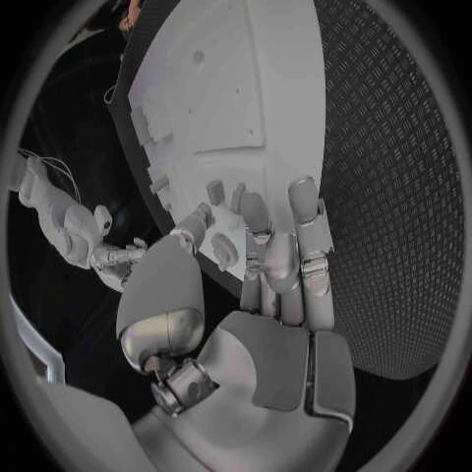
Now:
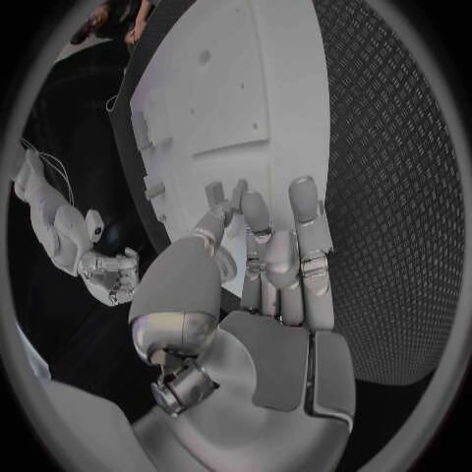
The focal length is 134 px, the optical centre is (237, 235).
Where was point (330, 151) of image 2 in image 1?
[326, 159]
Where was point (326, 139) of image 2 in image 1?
[322, 146]
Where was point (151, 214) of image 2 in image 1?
[158, 206]
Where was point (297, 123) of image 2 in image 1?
[293, 128]
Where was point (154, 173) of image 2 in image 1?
[158, 167]
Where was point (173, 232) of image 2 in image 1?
[179, 220]
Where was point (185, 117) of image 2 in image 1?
[184, 116]
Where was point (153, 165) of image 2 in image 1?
[156, 159]
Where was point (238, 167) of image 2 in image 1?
[236, 169]
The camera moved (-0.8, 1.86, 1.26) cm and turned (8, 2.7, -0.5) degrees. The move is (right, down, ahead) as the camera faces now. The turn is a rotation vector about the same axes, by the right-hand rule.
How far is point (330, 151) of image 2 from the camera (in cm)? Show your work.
In image 1: (326, 159)
Lens distortion: too large to triangulate
Depth by eye ≈ 8.7 cm
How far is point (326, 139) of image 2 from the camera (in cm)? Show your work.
In image 1: (322, 146)
Lens distortion: too large to triangulate
Depth by eye ≈ 8.4 cm
